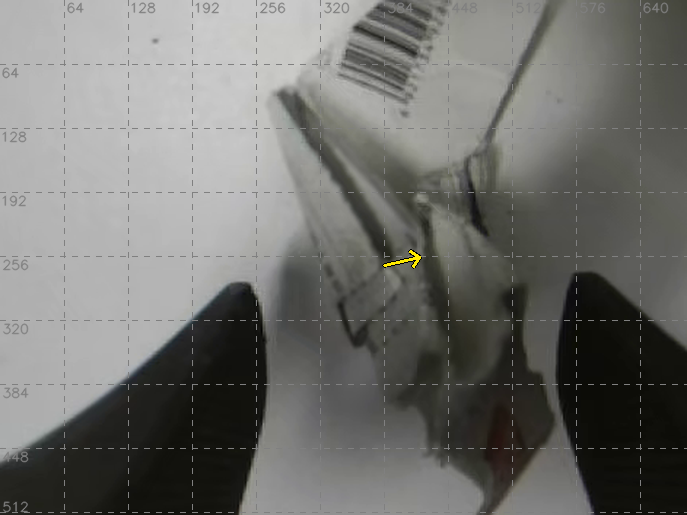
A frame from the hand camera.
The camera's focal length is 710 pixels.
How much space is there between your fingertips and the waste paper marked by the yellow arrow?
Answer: 1.7 cm
